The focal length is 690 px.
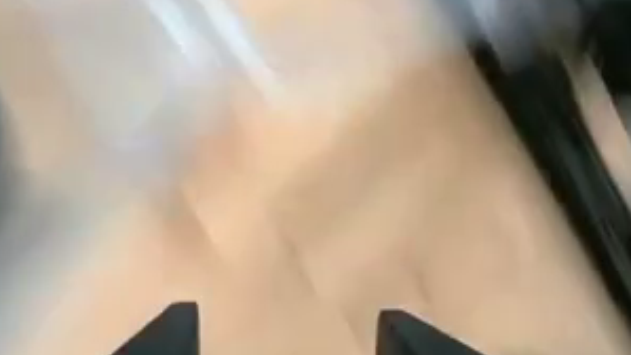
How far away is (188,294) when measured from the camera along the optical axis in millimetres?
373

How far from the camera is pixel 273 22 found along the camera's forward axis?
0.470 m

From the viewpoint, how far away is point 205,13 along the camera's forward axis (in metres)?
0.433

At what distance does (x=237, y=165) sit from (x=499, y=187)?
262 mm

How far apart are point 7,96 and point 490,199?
38.9 centimetres

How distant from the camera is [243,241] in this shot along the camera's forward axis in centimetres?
40.7

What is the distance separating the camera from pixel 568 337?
0.598 metres

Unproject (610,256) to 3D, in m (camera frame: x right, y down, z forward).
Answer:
(0.269, 0.074, 0.658)

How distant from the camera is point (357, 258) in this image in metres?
0.463

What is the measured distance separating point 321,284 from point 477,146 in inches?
8.47

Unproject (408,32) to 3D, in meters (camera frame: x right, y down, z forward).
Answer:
(0.071, -0.114, 0.563)

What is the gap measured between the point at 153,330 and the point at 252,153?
0.340 meters

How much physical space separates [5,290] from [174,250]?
0.096m

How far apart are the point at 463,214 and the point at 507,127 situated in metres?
0.113

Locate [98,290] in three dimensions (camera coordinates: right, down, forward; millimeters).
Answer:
(-112, 58, 339)

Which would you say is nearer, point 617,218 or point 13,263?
point 13,263

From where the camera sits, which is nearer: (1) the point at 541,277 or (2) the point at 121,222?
(2) the point at 121,222

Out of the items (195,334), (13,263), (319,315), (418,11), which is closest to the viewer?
(195,334)

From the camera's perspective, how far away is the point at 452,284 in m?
0.519

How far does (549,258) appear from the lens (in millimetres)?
610

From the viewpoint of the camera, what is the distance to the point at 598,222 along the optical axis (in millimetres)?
650

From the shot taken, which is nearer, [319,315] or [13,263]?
[13,263]

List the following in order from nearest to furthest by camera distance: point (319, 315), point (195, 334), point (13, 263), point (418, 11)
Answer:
1. point (195, 334)
2. point (13, 263)
3. point (319, 315)
4. point (418, 11)
